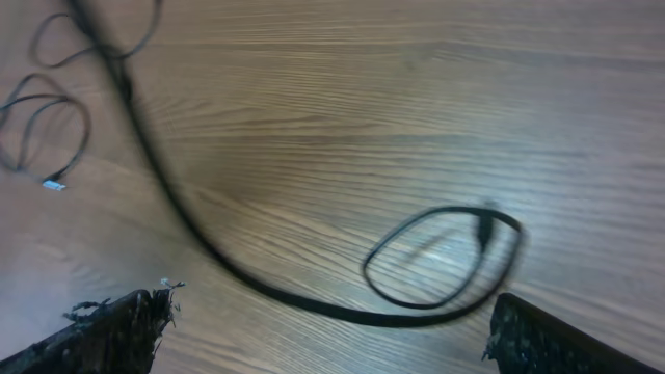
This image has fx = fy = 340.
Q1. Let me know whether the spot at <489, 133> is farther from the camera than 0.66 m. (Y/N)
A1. N

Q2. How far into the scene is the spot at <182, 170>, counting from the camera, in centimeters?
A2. 47.3 cm

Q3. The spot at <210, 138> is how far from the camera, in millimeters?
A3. 464 mm

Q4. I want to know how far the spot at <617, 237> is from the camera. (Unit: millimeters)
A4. 270 mm

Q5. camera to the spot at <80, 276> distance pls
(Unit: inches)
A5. 20.1 in

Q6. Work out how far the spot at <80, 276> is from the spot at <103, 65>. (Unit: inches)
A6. 14.6 in

